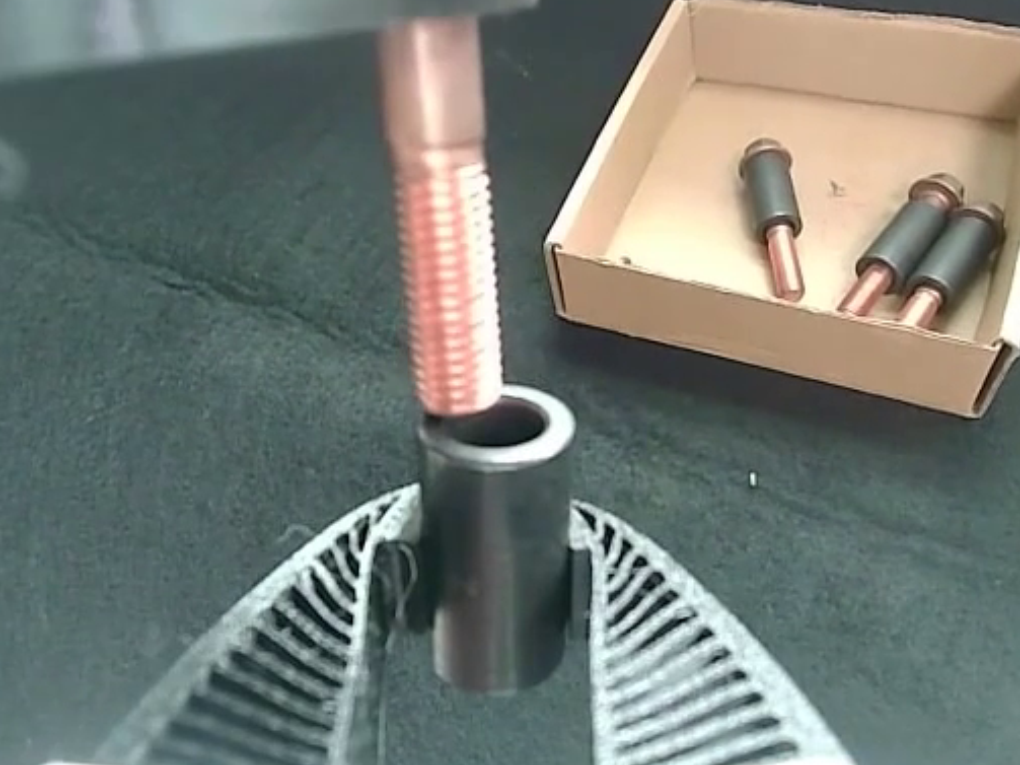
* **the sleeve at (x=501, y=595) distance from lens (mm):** 119
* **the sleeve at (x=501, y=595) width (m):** 0.02
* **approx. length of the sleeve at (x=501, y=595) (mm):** 41
